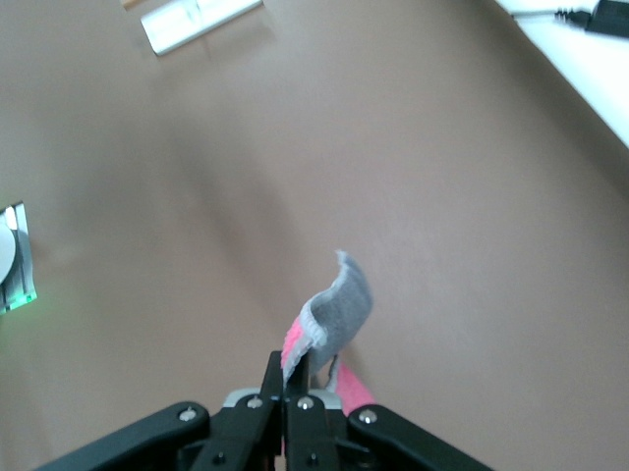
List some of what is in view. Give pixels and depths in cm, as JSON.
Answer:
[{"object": "towel", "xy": [339, 305], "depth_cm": 18.2}]

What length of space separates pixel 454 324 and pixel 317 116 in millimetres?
403

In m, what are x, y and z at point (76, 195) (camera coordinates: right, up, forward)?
(-0.438, 0.075, 0.686)

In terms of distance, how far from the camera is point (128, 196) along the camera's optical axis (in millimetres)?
667

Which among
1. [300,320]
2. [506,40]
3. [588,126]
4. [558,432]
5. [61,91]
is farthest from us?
[61,91]

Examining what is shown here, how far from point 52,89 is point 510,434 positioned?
1015mm

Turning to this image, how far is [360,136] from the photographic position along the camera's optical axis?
0.63m

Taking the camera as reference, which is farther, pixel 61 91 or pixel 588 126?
pixel 61 91

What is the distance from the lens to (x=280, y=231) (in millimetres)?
597

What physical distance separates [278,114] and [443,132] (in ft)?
0.93

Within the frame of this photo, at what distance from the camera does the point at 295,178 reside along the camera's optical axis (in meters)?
0.62

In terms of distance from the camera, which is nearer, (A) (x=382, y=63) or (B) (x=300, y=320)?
(B) (x=300, y=320)

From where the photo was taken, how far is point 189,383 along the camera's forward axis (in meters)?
0.54

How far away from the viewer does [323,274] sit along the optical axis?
1.848ft

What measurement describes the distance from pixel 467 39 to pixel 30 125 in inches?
33.76

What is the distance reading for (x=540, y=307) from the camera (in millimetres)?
501

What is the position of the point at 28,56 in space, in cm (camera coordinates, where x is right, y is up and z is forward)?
(-63.8, 39.9, 83.2)

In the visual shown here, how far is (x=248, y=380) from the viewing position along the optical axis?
1.738ft
